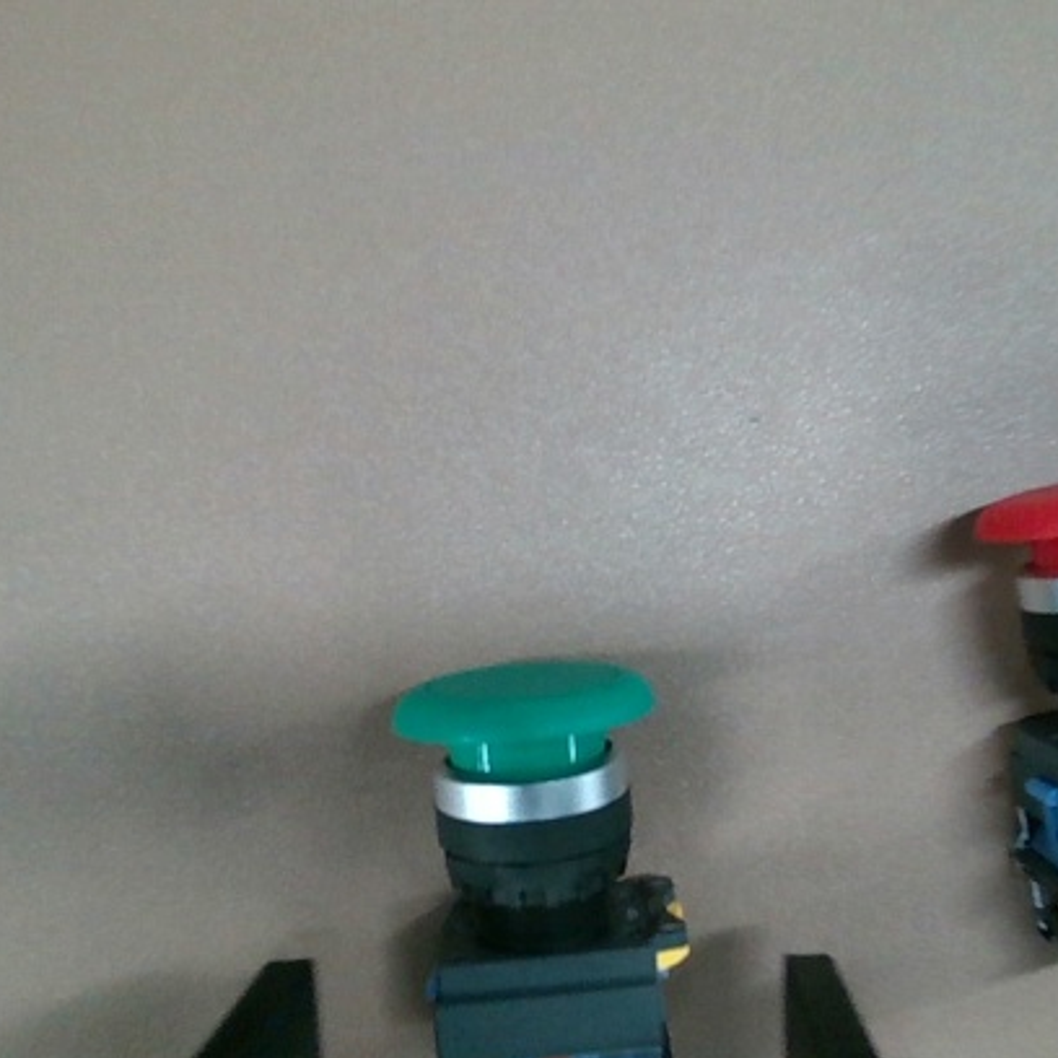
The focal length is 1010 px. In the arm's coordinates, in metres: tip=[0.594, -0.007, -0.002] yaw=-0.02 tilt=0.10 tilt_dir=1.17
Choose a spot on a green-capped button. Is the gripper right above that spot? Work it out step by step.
Green-capped button: pixel (535, 859)
Where the gripper would land: (549, 991)
Offset right in the image ≈ -0.002 m
Offset up in the image ≈ 0.027 m
Image right, in the arm's axes = (cos(yaw), sin(yaw)) = (cos(-0.02), sin(-0.02)) = (1.000, -0.020)
Image up, in the arm's axes = (-sin(yaw), cos(yaw)) = (0.020, 1.000)
Move = offset right · image right + offset up · image up = -0.002 · (1.000, -0.020) + 0.027 · (0.020, 1.000) = (-0.001, 0.027) m
Goal = tip + move = (0.594, -0.007) + (-0.001, 0.027) = (0.593, 0.020) m
Length of the move = √((-0.001)² + 0.027²) = 0.027 m
Lined up (within 0.02 m)? 0.027 ≥ 0.02, so no
